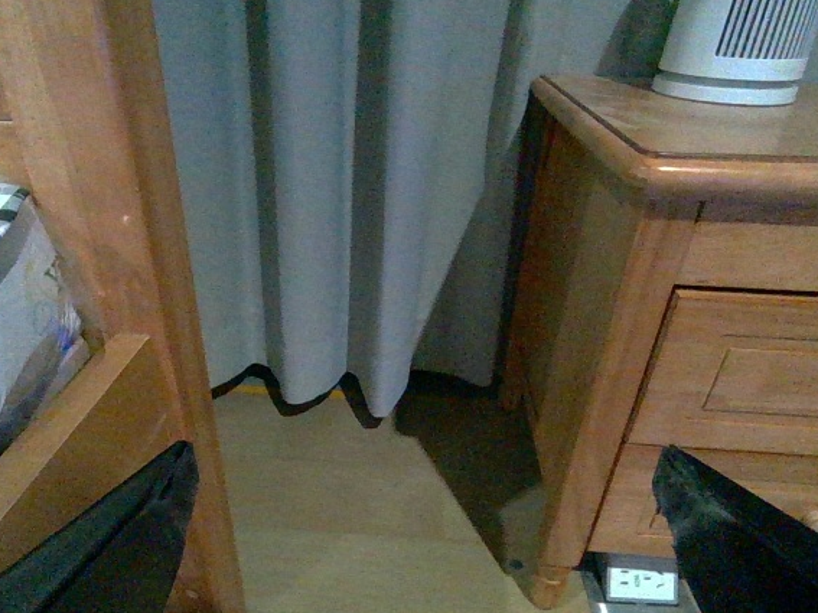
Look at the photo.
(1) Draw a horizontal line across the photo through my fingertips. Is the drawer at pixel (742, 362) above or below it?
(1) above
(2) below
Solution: 1
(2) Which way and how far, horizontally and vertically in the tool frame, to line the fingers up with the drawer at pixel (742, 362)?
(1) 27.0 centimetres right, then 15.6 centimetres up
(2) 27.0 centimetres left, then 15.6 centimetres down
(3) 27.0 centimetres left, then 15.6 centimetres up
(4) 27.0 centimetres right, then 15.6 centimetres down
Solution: 4
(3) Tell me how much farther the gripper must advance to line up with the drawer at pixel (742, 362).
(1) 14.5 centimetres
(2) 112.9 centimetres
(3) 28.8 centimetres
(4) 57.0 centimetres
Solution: 3
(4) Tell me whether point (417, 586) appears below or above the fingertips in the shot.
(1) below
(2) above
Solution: 1
